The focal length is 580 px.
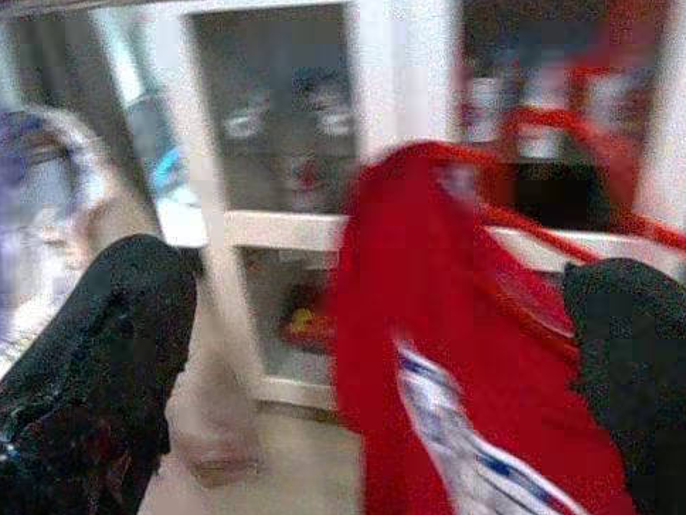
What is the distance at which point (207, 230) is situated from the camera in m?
1.04

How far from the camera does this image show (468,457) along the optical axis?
0.36 metres

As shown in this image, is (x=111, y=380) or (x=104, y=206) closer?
(x=111, y=380)

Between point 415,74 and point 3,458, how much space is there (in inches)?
29.41

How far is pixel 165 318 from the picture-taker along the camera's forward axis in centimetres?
8.6

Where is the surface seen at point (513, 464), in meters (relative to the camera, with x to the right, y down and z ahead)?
(0.094, 0.114, 0.326)

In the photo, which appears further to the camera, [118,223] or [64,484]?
[118,223]

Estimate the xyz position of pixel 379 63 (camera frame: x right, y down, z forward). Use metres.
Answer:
(0.048, -0.259, 0.752)

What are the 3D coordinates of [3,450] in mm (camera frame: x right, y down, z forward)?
(-34, 19, 59)

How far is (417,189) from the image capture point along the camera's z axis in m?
0.31

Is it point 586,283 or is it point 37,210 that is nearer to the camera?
point 586,283

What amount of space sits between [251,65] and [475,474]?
75.3 centimetres

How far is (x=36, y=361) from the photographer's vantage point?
6.8cm

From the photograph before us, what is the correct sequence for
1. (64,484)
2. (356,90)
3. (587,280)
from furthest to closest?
(356,90) → (587,280) → (64,484)

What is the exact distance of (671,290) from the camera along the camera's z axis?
0.267ft

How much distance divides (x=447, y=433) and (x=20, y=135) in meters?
0.31

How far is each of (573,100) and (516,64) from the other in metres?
0.09

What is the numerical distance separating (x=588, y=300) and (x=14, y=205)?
0.34 m

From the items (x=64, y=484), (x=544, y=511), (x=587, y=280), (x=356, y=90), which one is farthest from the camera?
(x=356, y=90)

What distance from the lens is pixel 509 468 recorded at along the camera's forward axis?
329mm

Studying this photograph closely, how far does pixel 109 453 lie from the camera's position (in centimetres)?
7.2

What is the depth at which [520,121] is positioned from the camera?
82.5cm

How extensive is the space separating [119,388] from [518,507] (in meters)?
0.31
